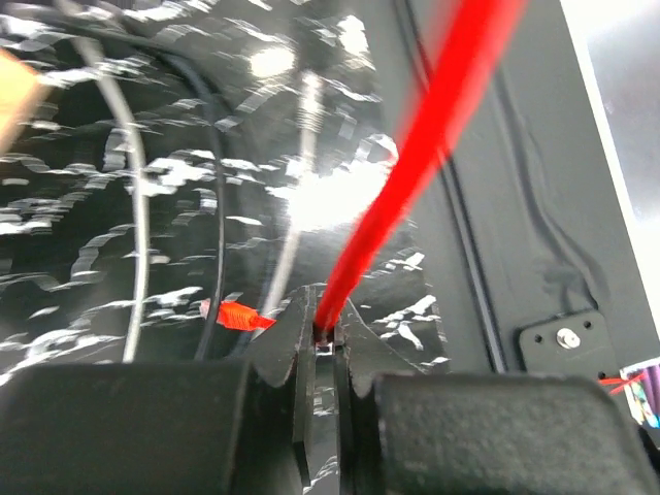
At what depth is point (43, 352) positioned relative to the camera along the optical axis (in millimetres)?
304

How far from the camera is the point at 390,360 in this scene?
8.4 centimetres

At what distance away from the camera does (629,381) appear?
1.009ft

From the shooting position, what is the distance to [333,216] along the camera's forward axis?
12.32 inches

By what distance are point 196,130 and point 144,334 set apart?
0.163m

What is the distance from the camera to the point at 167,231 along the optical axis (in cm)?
31.0

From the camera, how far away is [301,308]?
11.9 centimetres

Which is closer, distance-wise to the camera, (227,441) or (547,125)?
(227,441)

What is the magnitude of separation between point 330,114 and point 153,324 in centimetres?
21.3

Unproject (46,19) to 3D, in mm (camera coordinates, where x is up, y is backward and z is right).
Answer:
(182, -313, -224)

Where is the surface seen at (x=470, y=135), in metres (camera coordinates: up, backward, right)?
(0.091, -0.316, 0.110)

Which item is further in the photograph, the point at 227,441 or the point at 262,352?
the point at 262,352

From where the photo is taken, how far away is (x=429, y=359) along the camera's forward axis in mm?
311

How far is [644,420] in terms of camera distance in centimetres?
30.7

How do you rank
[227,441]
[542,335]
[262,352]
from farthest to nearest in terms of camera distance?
1. [542,335]
2. [262,352]
3. [227,441]

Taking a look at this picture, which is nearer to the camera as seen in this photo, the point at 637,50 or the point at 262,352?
the point at 262,352

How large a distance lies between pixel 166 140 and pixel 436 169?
213 millimetres

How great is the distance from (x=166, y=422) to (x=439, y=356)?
0.300 meters

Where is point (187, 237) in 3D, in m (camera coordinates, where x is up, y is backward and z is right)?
(0.010, -0.310, -0.111)

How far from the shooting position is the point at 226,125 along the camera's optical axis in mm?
313

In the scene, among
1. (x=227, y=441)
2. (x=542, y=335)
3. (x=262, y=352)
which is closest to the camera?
(x=227, y=441)

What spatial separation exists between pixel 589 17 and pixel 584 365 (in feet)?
0.912

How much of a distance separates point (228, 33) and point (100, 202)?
16.6cm
